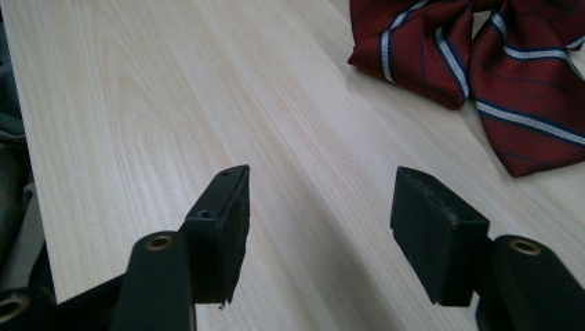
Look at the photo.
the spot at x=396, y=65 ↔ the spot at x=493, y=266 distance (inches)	4.7
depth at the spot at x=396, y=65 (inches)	6.2
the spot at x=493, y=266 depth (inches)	2.5
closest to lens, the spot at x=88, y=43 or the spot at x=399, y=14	spot at x=399, y=14
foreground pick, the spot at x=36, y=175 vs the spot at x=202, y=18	spot at x=36, y=175
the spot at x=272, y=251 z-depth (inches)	5.7
